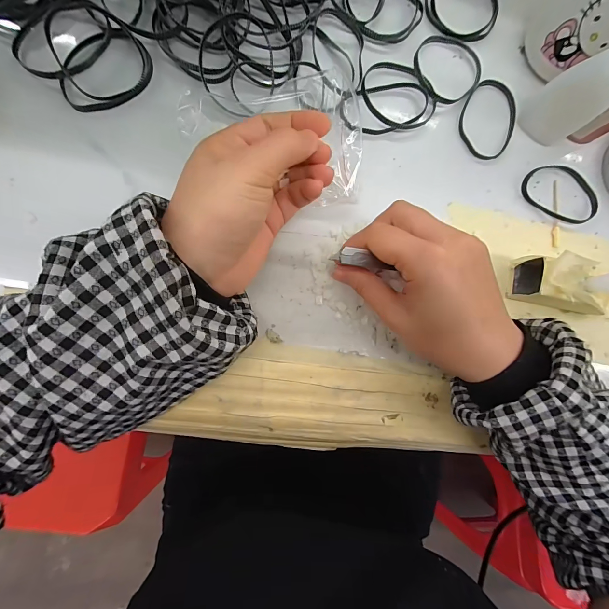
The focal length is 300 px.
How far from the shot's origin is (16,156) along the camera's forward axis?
209 mm

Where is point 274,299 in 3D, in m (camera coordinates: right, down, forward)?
(-0.023, -0.004, 0.228)

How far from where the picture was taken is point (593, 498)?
0.625 ft

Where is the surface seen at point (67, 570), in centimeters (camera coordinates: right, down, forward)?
(-68.1, 76.4, 86.1)

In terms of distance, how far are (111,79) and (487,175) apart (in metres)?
0.302

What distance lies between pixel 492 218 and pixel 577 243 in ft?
0.287

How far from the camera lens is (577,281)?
0.738 ft

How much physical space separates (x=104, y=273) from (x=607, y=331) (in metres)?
0.378

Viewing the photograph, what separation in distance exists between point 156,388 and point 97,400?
0.027 m

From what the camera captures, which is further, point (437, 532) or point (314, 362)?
point (437, 532)

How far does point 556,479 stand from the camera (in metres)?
0.201

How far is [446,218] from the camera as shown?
0.819 ft

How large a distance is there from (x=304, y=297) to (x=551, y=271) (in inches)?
7.12

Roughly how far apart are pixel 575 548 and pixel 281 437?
0.774ft

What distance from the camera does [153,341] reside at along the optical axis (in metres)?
0.140

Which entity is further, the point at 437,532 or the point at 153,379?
the point at 437,532

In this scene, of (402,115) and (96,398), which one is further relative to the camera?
(402,115)

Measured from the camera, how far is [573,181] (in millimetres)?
265

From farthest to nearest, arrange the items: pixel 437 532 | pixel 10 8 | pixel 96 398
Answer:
pixel 437 532, pixel 10 8, pixel 96 398

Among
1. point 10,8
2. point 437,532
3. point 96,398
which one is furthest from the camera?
point 437,532

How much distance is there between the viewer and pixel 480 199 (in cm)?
25.3

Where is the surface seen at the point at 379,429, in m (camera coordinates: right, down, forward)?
(0.057, 0.096, 0.229)

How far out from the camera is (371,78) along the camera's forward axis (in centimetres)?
24.8
